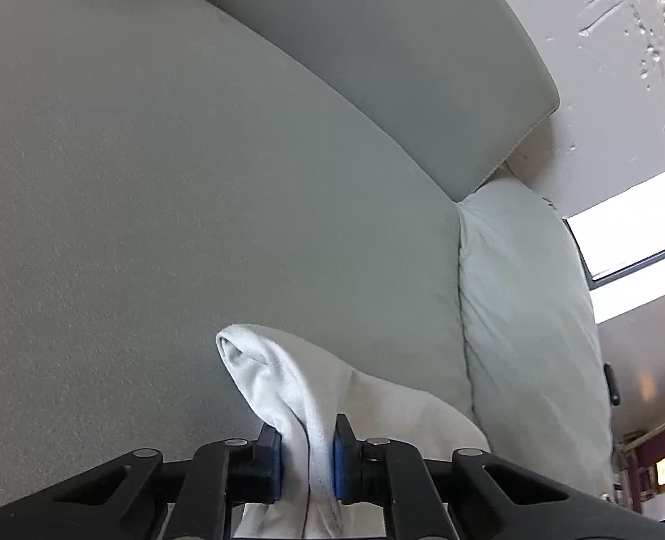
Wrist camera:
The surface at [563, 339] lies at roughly 0.443 m from the camera.
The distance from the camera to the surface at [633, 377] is 1.266 m.
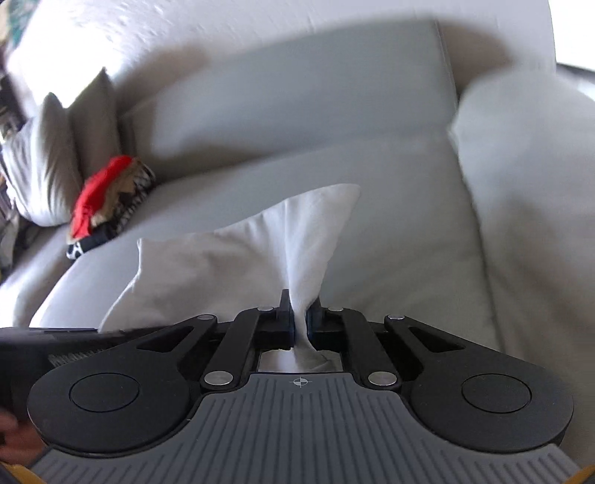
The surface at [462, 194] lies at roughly 0.311 m from the camera.
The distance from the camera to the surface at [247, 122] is 0.571 m.
